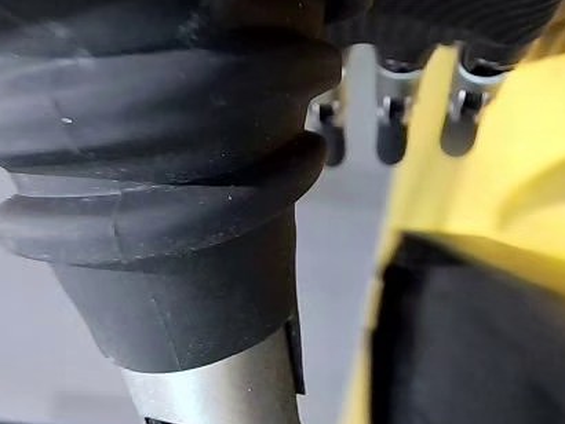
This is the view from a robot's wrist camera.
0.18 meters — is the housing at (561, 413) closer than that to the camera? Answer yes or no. yes
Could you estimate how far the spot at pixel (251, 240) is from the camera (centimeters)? 7.2 centimeters
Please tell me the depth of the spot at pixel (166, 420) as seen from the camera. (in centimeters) 8.3 centimeters
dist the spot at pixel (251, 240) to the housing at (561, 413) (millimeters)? 87 millimeters
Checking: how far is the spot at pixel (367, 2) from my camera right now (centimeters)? 7.3 centimeters
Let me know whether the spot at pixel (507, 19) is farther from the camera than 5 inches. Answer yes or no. no
